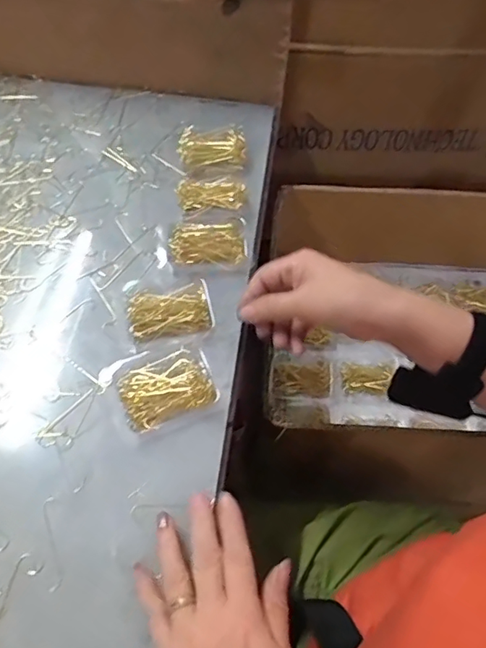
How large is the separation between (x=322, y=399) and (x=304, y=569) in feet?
0.719

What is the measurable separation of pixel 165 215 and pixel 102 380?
0.206 meters

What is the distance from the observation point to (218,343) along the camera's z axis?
1.538 feet

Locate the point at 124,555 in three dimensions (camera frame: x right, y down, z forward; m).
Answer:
(-0.087, 0.170, 0.380)

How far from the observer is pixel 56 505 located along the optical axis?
396mm

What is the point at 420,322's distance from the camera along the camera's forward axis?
40.9cm

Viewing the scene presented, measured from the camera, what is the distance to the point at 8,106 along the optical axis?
25.11 inches

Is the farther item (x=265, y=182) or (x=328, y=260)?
(x=265, y=182)

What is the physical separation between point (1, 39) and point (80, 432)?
53.2 centimetres

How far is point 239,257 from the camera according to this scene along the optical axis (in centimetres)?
49.8

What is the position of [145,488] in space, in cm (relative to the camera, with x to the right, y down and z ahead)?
(-7.5, 12.6, 39.6)

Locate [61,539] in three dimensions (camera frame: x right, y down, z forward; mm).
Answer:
(-135, 160, 384)

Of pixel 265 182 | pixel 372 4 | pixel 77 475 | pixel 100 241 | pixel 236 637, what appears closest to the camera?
pixel 236 637

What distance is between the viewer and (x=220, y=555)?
1.137 ft

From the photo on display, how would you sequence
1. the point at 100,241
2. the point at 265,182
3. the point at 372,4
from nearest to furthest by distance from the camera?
the point at 100,241 → the point at 265,182 → the point at 372,4

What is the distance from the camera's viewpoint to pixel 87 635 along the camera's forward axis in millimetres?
354

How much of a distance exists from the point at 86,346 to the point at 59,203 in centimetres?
18.5

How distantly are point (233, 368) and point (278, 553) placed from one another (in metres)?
0.217

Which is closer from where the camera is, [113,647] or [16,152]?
[113,647]

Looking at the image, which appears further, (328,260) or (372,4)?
(372,4)

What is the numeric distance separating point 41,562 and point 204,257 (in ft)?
0.954

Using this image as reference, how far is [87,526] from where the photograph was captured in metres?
0.389

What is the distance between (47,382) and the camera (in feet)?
1.466
